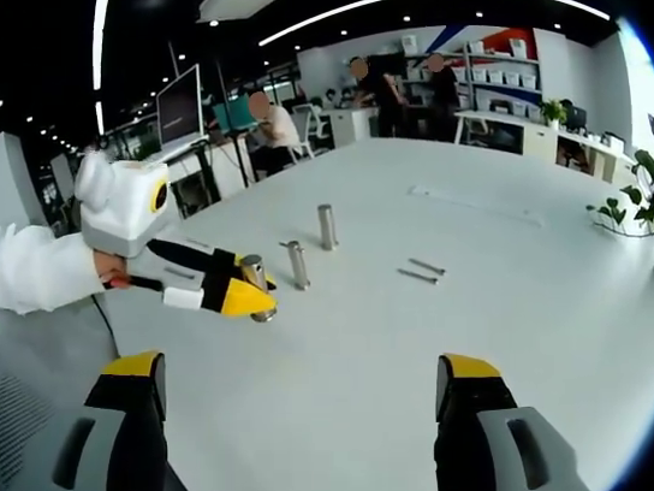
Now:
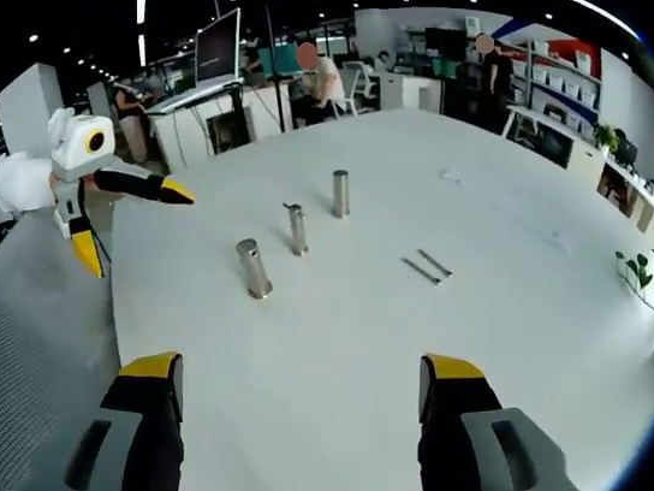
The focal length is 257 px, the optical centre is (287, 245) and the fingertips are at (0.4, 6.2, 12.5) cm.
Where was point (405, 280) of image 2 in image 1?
[403, 287]
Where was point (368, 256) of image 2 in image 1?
[366, 276]
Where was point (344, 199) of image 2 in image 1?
[331, 231]
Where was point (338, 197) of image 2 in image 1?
[325, 231]
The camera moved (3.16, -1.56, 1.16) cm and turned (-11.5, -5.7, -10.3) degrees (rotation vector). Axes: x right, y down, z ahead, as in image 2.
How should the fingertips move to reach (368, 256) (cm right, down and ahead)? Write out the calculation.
Same point in image 1: (366, 276)
Lens distortion: small
Without the rotation = (366, 276) rotated by (11.5, 5.7, 10.3) degrees = (392, 241)
Parallax in x = 392 − 368 = 24 px
Pixels from centre = 392 − 287 = 105 px
Depth = (focal length × move right − pixels from centre × move ahead) / parallax = (257 × 3.16 − 105 × 1.16) / 24 = (812.12 − 121.8) / 24 = 690.32 / 24 = 28.8 cm
Right of the camera ≈ 9.4 cm
Down from the camera ≈ 1.3 cm
From the fingertips = (right, down, depth) − fingertips = (9.4, 1.3, 28.8) − (0.4, 6.2, 12.5) = (9.0, -4.9, 16.3) cm
Between the fingers? no
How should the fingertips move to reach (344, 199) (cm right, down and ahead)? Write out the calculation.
Same point in image 1: (331, 231)
Lens distortion: small
Without the rotation = (331, 231) rotated by (11.5, 5.7, 10.3) degrees = (366, 188)
Parallax in x = 366 − 344 = 22 px
Pixels from centre = 366 − 287 = 79 px
Depth = (focal length × move right − pixels from centre × move ahead) / parallax = (257 × 3.16 − 79 × 1.16) / 22 = (812.12 − 91.64) / 22 = 720.48 / 22 = 32.7 cm
Right of the camera ≈ 7.5 cm
Down from the camera ≈ -6.1 cm
From the fingertips = (right, down, depth) − fingertips = (7.5, -6.1, 32.7) − (0.4, 6.2, 12.5) = (7.1, -12.3, 20.2) cm
Between the fingers? no
